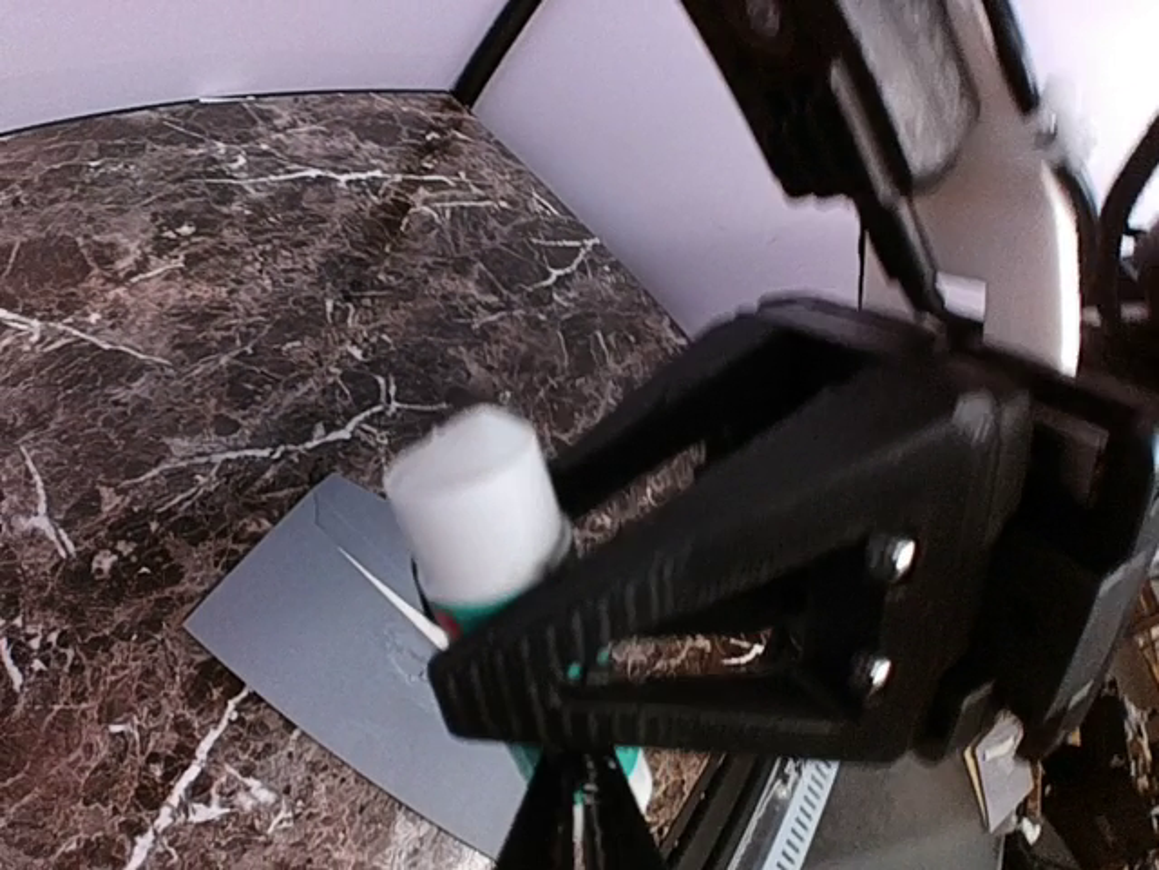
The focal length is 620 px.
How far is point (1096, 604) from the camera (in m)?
0.07
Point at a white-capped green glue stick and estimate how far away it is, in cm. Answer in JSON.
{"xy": [484, 526], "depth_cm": 7.9}
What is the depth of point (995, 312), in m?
0.08
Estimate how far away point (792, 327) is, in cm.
11.1
